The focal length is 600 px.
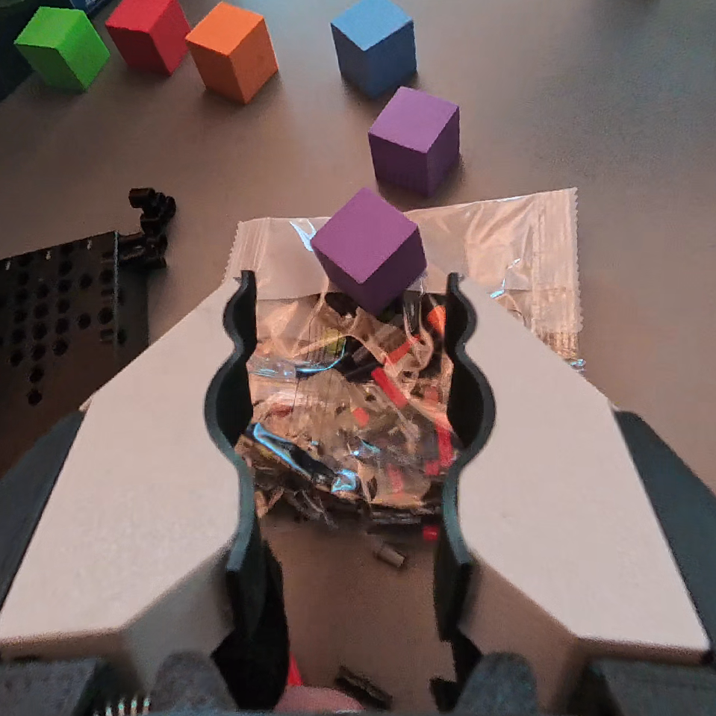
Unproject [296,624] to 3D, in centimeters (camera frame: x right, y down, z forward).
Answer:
(-1.8, 7.8, 17.7)

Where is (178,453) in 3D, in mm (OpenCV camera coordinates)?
(-25, 13, 85)

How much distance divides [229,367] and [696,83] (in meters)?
0.23

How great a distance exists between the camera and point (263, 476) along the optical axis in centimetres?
18.4

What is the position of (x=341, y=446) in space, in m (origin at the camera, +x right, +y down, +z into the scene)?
(-0.005, 0.027, 0.187)

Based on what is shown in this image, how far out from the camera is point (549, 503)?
78 mm

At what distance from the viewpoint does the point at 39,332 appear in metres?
0.21

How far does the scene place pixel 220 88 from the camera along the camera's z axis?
0.874 feet

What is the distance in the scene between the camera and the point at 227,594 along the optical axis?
0.07 m

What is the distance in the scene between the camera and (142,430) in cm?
8.8

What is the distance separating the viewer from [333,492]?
17.6 centimetres

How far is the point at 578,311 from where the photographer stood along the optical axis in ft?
0.63

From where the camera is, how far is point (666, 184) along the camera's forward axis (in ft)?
0.71
